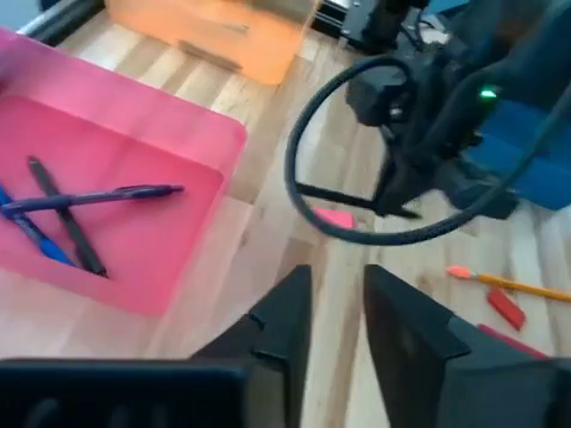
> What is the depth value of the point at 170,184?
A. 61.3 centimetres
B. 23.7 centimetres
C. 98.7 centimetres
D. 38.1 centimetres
D
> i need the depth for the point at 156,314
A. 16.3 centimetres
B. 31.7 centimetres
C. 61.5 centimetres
B
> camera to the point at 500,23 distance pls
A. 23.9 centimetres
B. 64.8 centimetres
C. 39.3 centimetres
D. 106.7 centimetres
A
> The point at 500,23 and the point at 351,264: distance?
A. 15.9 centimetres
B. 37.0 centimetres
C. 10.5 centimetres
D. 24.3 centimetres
D
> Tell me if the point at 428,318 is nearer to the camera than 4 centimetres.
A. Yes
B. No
B
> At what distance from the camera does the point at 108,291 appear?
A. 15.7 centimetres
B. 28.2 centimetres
B
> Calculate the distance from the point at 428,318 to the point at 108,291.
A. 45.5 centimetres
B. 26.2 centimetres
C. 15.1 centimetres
B
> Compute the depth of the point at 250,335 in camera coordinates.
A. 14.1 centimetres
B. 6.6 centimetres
B
